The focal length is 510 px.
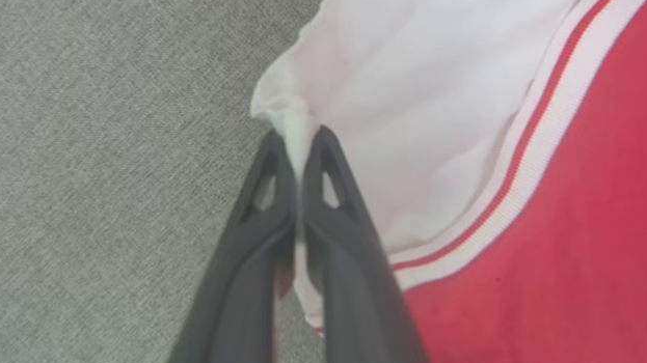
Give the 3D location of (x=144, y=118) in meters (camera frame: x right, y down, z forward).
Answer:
(-0.068, -0.024, 0.194)

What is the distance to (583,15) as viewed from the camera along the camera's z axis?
16.8cm

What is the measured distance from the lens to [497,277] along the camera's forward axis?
0.617 feet

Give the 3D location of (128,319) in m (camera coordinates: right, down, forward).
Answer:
(-0.075, 0.053, 0.206)

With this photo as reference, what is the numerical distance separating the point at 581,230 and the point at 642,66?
0.062 meters

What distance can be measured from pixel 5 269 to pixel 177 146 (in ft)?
0.290

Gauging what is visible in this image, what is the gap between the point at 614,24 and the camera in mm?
168

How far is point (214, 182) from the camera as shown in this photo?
19.4cm

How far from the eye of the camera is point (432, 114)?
17.4 centimetres

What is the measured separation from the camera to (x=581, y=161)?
0.590 feet

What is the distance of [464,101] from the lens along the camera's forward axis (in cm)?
17.3

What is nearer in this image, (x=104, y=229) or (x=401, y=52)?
(x=401, y=52)

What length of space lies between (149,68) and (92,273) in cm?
8.3

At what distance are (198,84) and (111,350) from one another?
110 millimetres

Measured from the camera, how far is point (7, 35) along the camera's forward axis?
7.80 inches

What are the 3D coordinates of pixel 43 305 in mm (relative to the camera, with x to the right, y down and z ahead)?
(-111, 49, 210)

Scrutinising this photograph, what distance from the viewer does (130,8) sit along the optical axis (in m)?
0.189

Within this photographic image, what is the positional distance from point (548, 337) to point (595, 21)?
11.3 centimetres

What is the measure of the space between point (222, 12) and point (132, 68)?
0.137 feet
